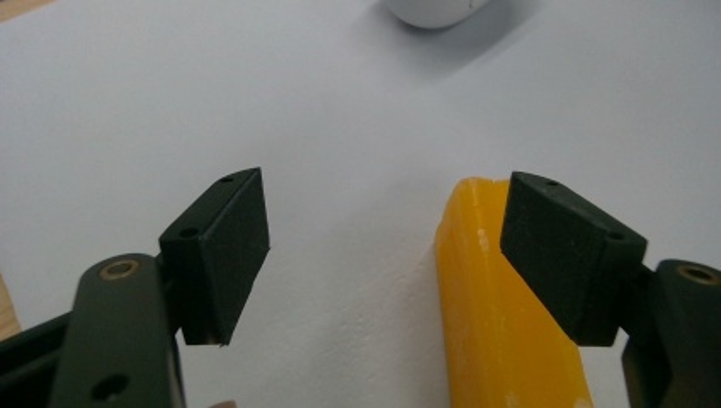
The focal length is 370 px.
[request] Please tell me the depth of the point at x=308, y=46 as seen from the camera. Measure in centimetres. Use a full sentence.
[reply] The camera is separated from the point at x=308, y=46 by 26.3 cm.
[request] Please tell me the depth of the point at x=383, y=279 as seen from the camera. Measure in centimetres. Use a full sentence.
[reply] The camera is separated from the point at x=383, y=279 by 18.7 cm.
[request] Please tell me the depth of the point at x=679, y=221 as seen from the camera. Measure in centimetres. Use a full sentence.
[reply] The camera is separated from the point at x=679, y=221 by 20.3 cm.
[request] Please tell me the depth of the point at x=546, y=242 as seen from the camera. Measure in centimetres. Use a full sentence.
[reply] The camera is separated from the point at x=546, y=242 by 8.8 cm.
[request] Please tell me the depth of the point at x=461, y=131 as seen from the camera. Measure in centimetres. Use a full sentence.
[reply] The camera is separated from the point at x=461, y=131 by 23.0 cm.
[request] Please tell me the depth of the point at x=716, y=274 as seen from the camera. Measure in centimetres. Use a full sentence.
[reply] The camera is separated from the point at x=716, y=274 by 6.9 cm.
[request] What distance separates the point at x=565, y=357 from the camera? Measure in centimetres. Use a full sentence.
[reply] Relative to the camera, the point at x=565, y=357 sits at a depth of 10.8 cm.
[request] Distance, the point at x=461, y=131 to the point at x=308, y=46? Measure in centimetres. Use a full sentence.
[reply] Going straight from the point at x=461, y=131 to the point at x=308, y=46 covers 12.6 cm.
